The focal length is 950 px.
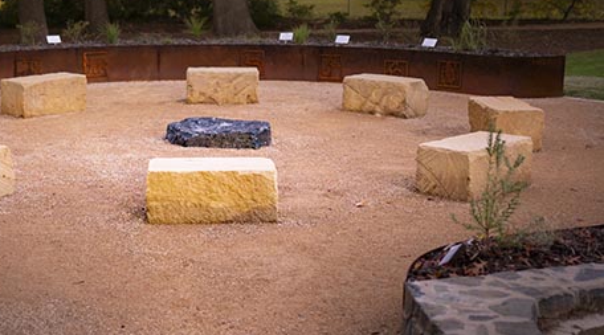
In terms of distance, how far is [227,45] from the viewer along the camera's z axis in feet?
51.7

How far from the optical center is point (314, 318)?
211 inches

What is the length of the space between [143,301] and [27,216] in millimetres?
2157

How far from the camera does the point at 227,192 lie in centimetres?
714

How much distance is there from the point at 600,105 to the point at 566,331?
30.7ft

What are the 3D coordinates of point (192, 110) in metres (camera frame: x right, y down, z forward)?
(-1.46, -0.76, 12.56)

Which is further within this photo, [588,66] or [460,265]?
[588,66]

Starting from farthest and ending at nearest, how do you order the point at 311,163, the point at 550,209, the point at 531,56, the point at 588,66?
the point at 588,66 → the point at 531,56 → the point at 311,163 → the point at 550,209

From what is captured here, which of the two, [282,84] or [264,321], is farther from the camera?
[282,84]

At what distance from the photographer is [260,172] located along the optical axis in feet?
23.2

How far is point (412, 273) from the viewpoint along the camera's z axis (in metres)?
5.07

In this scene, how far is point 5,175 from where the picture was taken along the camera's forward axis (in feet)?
25.9

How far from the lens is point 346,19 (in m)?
26.8

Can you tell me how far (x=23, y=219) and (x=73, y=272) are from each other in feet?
4.59

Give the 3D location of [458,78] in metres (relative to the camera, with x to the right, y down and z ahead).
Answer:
(2.34, -1.33, 14.53)

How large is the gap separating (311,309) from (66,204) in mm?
2966

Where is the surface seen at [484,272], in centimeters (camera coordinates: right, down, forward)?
(96, 55, 509)

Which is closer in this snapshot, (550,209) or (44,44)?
(550,209)

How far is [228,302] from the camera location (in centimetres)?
557

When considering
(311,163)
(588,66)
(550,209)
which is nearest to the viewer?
(550,209)

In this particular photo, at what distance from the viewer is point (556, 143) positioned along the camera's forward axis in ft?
34.7

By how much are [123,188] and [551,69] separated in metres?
7.78

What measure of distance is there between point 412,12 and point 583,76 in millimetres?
11942
